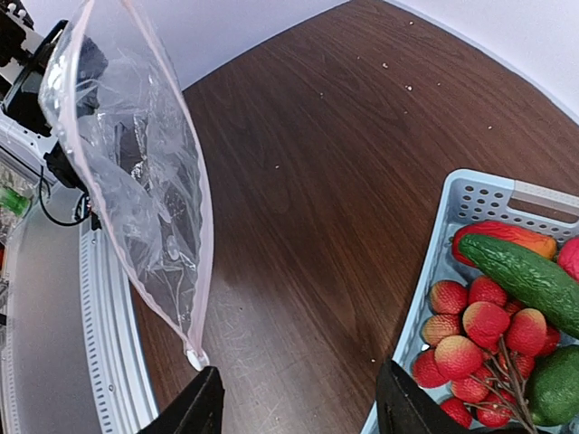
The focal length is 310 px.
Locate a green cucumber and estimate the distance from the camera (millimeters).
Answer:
(529, 276), 193 millimeters

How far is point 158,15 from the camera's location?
0.512 metres

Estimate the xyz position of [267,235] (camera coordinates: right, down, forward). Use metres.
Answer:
(-0.033, 0.025, 0.382)

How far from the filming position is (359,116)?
42.5 centimetres

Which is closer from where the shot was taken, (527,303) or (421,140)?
(527,303)

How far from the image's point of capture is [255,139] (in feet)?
1.545

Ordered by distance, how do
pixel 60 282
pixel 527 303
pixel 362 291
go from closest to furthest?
pixel 527 303 < pixel 362 291 < pixel 60 282

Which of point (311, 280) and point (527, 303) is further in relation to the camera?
point (311, 280)

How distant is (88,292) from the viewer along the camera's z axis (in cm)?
44.5

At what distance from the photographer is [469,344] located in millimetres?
199

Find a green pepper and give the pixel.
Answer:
(556, 384)

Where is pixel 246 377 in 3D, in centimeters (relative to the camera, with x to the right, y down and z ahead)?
(-5.3, 18.0, 30.6)

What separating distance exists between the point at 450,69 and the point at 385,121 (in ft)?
0.537

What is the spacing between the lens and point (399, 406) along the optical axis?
68 millimetres

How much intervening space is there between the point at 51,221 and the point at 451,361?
84.3 centimetres

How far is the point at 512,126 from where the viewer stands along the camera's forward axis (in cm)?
33.5

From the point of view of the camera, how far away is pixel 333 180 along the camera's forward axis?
388 mm

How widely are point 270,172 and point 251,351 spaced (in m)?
0.240

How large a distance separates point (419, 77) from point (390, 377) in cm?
47.0
